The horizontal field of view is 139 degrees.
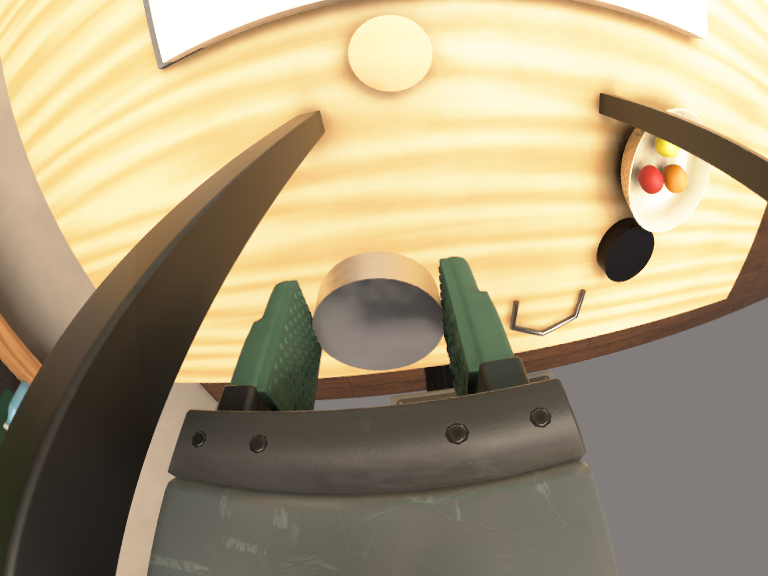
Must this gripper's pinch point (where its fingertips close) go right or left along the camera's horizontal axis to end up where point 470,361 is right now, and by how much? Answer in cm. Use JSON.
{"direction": "right", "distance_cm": 2.6}

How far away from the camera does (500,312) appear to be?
1.524 feet

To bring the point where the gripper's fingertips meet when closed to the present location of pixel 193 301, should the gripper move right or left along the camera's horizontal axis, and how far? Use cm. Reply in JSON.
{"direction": "left", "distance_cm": 5.2}

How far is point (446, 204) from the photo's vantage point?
353mm

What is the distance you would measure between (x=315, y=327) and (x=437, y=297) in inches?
2.05

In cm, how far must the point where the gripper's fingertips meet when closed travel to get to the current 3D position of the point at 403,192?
24.2

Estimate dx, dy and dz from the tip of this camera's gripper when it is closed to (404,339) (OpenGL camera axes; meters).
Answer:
(0.013, -0.015, -0.005)

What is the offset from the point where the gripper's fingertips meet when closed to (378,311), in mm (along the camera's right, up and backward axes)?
(2, -2, 6)

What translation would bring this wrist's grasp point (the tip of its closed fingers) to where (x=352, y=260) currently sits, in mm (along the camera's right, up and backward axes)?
(-9, 18, 4)

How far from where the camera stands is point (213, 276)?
94 millimetres

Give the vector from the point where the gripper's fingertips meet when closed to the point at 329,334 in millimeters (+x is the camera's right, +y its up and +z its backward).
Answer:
(-19, -13, -2)

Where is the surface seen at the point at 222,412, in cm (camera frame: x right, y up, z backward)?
(-4.1, -3.2, -6.9)

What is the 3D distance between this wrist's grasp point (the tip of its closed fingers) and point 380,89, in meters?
0.225

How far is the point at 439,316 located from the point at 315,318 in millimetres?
51

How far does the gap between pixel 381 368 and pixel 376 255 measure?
0.185 ft

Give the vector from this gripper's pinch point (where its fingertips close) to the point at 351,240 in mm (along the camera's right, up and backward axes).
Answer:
(-36, 65, -250)

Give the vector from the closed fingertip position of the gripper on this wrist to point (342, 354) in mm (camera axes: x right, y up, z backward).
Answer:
(-15, -23, -11)

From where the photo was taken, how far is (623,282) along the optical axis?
43.2 cm

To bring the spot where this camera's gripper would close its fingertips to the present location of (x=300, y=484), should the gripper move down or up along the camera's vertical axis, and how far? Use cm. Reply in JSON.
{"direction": "down", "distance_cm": 3.2}

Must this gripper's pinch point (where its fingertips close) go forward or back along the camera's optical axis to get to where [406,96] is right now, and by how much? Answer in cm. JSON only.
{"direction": "forward", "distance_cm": 14.4}
